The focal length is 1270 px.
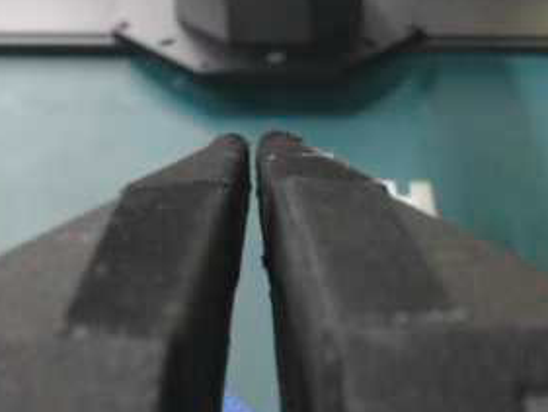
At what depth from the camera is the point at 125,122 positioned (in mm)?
709

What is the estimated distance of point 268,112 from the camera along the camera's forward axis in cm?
71.8

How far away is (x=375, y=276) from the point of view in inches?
3.94

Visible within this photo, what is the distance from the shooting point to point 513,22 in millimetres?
816

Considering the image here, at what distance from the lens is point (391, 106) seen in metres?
0.729

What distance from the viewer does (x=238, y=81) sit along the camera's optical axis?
72.0 cm

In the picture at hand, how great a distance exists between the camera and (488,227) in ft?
2.083

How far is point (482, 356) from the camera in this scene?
86mm

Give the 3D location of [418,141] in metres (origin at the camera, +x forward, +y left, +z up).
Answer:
(0.699, -0.080, 0.036)

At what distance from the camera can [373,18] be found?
2.478 feet

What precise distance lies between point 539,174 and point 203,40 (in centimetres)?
20.5

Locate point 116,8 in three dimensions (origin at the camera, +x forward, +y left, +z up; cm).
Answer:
(80.5, 10.1, 12.6)

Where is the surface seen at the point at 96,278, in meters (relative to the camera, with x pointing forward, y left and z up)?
(0.102, 0.014, -0.006)

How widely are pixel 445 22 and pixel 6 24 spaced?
0.279 meters
